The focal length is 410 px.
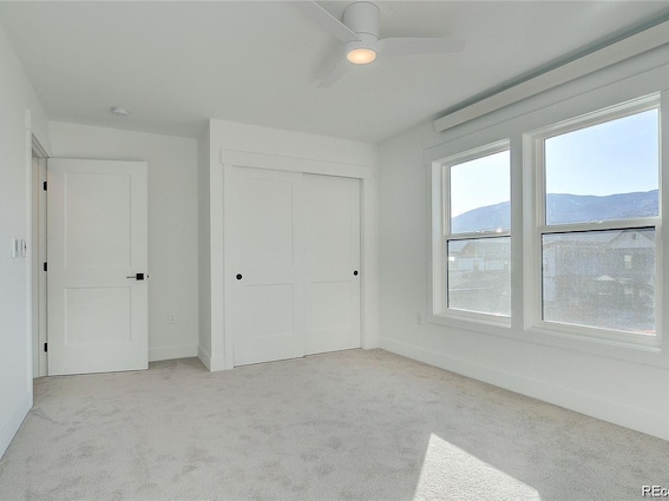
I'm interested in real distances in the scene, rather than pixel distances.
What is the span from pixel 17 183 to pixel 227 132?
1794 millimetres

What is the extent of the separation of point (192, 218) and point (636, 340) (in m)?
4.09

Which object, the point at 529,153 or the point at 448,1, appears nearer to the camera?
the point at 448,1

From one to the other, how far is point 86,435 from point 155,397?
0.67m

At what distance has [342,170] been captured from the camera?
4589 millimetres

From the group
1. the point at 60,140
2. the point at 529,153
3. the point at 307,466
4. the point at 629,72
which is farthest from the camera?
the point at 60,140

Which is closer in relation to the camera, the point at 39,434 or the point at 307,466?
the point at 307,466

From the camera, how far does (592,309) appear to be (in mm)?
2766

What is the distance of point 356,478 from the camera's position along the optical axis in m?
1.97

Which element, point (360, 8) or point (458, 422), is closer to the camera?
point (360, 8)

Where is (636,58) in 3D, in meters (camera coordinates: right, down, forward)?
(1.83, -1.16, 2.44)

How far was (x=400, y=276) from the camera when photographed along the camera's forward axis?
442 centimetres

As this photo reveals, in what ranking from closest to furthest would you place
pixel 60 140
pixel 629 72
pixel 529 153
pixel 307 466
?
pixel 307 466 < pixel 629 72 < pixel 529 153 < pixel 60 140

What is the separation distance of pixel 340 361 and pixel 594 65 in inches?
127

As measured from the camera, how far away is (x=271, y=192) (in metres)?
4.26

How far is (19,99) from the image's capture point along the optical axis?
109 inches

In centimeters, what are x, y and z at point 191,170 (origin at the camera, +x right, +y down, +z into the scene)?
(-157, -88, 452)

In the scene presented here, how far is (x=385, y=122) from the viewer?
158 inches

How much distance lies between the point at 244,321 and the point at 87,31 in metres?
2.68

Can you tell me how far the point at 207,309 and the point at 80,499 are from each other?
2327 millimetres

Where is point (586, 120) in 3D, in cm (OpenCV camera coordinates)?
(174, -89, 278)

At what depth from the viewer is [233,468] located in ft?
6.83

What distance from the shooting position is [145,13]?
2.23 metres
